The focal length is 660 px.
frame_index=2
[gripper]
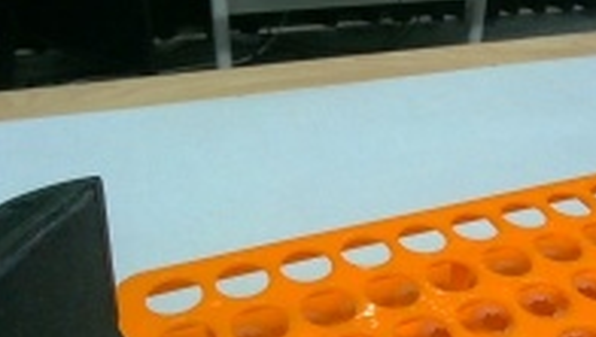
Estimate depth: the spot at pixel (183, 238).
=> 33.0 centimetres
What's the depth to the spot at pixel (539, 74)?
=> 49.5 centimetres
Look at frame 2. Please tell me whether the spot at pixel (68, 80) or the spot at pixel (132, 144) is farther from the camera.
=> the spot at pixel (68, 80)
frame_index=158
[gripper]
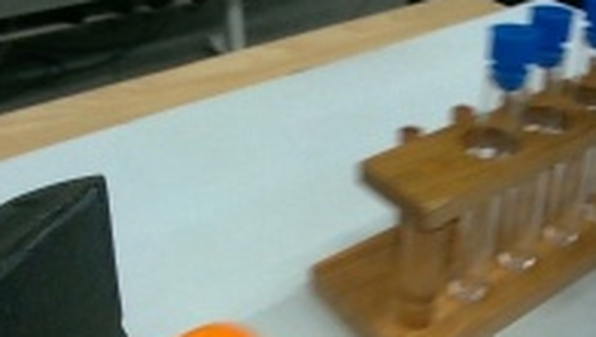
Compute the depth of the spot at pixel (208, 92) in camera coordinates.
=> 50.4 centimetres
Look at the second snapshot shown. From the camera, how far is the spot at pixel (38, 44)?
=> 214.4 centimetres
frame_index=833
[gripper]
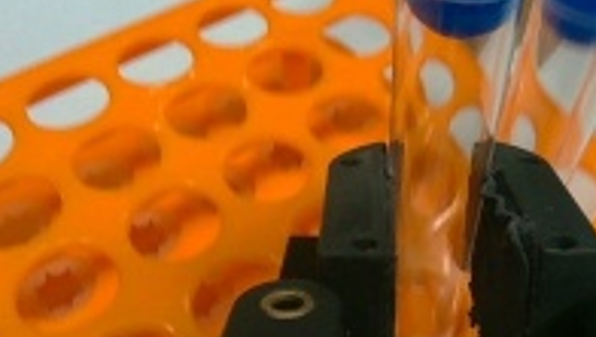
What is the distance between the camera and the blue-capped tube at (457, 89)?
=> 6.6 centimetres
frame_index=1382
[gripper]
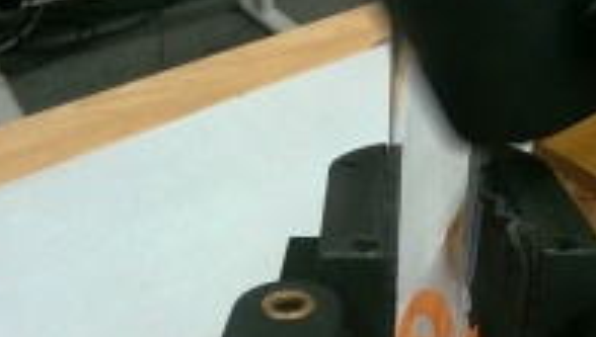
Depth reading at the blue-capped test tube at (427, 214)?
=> 7.8 centimetres
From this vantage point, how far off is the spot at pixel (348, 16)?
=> 57.6 centimetres
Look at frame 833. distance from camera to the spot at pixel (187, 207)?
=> 13.9 centimetres
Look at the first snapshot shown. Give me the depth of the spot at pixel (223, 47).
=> 182.3 centimetres
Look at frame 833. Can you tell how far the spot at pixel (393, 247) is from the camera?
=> 7.7 centimetres
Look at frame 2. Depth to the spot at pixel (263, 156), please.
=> 39.7 centimetres
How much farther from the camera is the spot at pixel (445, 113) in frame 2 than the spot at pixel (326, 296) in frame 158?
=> 16.0 centimetres
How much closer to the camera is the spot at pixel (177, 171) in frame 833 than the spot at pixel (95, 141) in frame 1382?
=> 30.5 centimetres
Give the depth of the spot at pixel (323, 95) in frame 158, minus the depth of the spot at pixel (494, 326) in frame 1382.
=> 36.6 centimetres
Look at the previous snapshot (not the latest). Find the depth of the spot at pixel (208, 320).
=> 12.2 centimetres
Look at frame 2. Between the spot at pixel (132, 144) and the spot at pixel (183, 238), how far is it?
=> 10.4 centimetres
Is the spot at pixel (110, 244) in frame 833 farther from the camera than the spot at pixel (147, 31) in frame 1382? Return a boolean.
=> false
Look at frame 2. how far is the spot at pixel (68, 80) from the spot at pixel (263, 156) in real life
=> 177.4 centimetres
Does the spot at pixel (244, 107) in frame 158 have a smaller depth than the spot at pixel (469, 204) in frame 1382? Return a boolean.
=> false
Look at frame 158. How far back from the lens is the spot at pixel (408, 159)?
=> 22.4 centimetres
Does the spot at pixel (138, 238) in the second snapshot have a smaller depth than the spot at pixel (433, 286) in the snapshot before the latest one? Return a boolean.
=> false
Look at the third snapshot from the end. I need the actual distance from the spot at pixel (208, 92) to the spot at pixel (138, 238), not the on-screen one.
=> 19.5 centimetres
